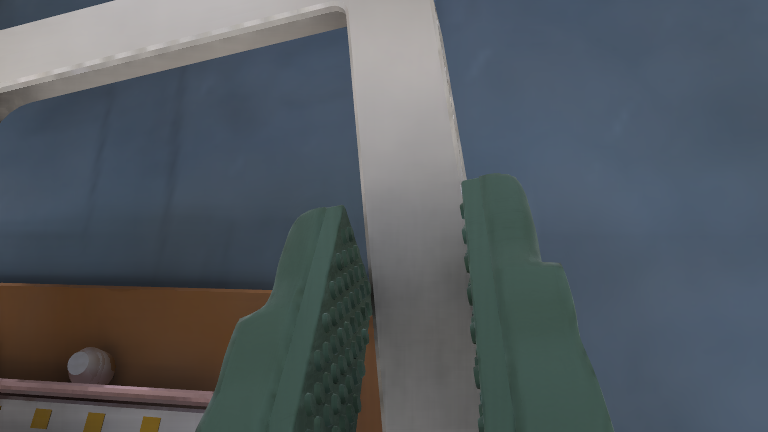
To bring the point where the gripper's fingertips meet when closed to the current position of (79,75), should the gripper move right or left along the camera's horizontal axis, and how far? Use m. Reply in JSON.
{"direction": "left", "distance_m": 0.096}

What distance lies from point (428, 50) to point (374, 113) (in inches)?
0.80

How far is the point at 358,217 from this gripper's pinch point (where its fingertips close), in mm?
79

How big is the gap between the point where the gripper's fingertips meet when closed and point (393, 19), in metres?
0.049

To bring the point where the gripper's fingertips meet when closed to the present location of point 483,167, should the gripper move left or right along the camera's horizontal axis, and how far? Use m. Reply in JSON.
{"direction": "right", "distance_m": 0.025}

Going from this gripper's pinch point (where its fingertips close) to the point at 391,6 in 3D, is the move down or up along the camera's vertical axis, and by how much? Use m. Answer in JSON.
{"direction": "up", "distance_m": 0.049}

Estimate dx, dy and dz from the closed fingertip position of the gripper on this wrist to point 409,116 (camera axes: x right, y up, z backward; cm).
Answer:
(-0.1, 2.0, -0.6)

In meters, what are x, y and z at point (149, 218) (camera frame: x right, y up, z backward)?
(-0.084, -0.001, -0.243)

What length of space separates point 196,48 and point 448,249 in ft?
0.338

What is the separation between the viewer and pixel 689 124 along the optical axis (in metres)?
0.212

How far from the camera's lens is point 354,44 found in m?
0.165

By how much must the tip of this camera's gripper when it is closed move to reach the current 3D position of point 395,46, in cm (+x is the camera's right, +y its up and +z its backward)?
(-0.4, 3.8, -1.6)

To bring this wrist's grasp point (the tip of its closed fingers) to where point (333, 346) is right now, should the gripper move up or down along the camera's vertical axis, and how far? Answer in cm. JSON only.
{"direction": "down", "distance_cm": 2.2}

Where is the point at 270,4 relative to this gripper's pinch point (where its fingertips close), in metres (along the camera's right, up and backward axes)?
(-0.036, 0.053, -0.032)

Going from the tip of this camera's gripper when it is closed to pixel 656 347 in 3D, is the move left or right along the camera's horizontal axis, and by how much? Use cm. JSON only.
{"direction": "right", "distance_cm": 6.7}

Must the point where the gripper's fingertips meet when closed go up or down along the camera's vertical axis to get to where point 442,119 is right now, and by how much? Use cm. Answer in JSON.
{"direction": "up", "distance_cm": 1.9}

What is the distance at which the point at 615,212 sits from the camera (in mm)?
205

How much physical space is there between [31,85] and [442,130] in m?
0.129

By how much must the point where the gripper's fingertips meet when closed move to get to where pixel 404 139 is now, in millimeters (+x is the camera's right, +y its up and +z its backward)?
(-2, 14, -4)

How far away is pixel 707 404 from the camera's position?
0.579 ft
